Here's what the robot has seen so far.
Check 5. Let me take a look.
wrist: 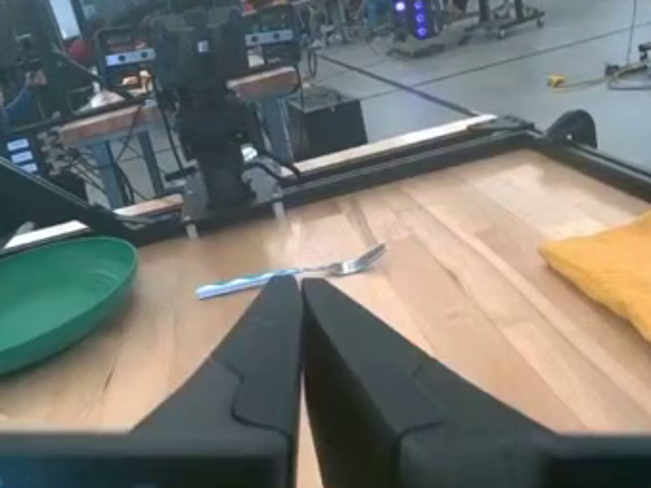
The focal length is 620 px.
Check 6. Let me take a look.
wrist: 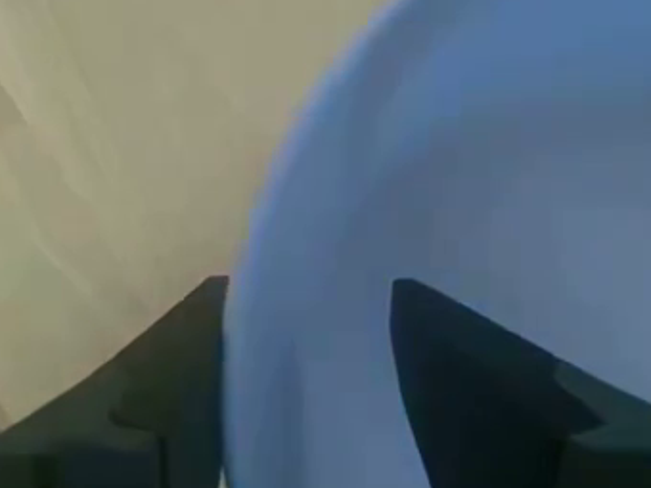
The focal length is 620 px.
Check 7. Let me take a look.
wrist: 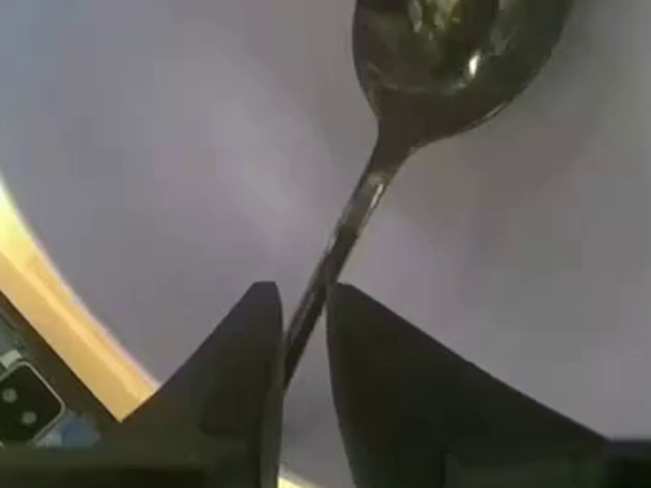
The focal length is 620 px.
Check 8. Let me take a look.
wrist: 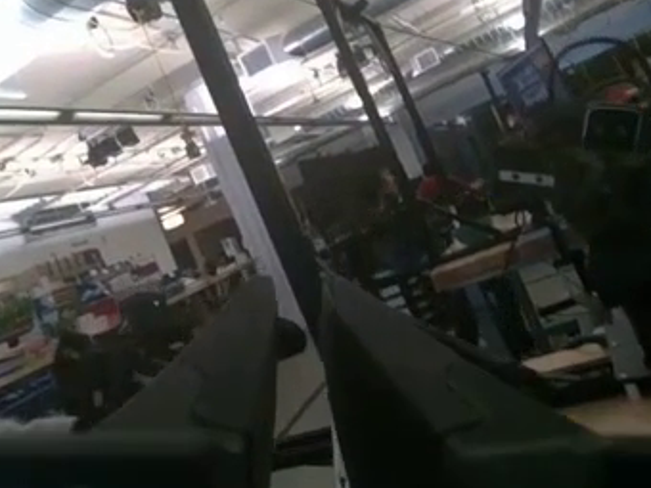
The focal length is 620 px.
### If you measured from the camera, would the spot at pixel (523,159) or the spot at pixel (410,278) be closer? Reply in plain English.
The spot at pixel (523,159) is nearer the lens.

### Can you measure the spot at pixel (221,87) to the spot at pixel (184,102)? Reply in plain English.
Looks like 443.4 cm.

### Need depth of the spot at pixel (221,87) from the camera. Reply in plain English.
About 78.1 cm.

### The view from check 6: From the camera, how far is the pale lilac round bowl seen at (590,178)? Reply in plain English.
Looks like 15.9 cm.

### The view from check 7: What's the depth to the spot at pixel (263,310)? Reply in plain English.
Estimated at 9.0 cm.

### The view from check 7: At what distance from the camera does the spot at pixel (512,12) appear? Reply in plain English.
Somewhere near 12.6 cm.

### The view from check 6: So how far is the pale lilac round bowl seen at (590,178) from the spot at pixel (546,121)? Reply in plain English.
Roughly 1.8 cm in a straight line.

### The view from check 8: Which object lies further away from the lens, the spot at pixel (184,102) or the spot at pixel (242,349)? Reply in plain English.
The farther one is the spot at pixel (184,102).

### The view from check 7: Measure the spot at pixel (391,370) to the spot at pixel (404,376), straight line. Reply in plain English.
Close to 0.2 cm.

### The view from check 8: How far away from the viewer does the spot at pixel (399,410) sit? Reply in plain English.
Somewhere near 7.4 cm.

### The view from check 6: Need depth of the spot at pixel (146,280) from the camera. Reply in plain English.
Around 16.6 cm.

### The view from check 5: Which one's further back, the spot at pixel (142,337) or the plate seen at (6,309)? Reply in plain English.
That's the plate seen at (6,309).

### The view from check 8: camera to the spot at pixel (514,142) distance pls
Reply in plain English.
59.0 cm or so.

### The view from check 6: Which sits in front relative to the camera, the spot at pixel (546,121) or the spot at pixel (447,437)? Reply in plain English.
Should be the spot at pixel (447,437).

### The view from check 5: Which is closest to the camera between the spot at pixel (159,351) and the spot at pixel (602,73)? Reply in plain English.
The closer one is the spot at pixel (159,351).

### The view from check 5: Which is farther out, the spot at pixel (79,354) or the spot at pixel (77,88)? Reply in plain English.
The spot at pixel (77,88) lies farther out.

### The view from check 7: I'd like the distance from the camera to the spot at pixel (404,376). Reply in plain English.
Maybe 7.4 cm.

